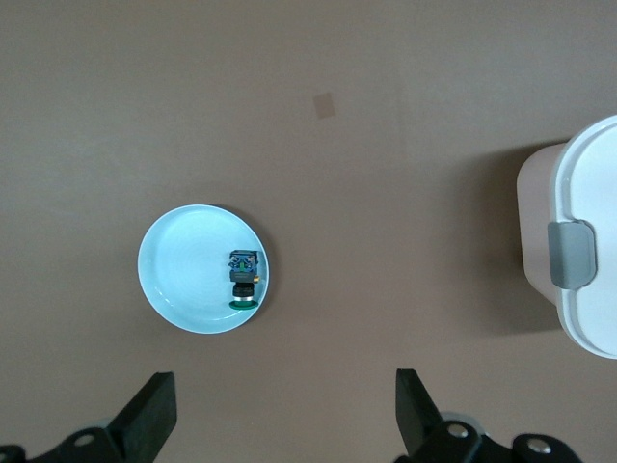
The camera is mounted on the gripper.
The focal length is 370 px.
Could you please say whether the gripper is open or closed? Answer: The gripper is open, with its two fingers spread well apart.
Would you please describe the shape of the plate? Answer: The plate is round.
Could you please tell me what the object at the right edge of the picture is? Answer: A white lidded container with a grey latch
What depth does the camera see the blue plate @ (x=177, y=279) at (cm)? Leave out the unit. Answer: 53.4
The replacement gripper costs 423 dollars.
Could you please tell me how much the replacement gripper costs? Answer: 423 dollars
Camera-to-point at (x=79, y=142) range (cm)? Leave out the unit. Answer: 51.0
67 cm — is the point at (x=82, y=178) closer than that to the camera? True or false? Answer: true
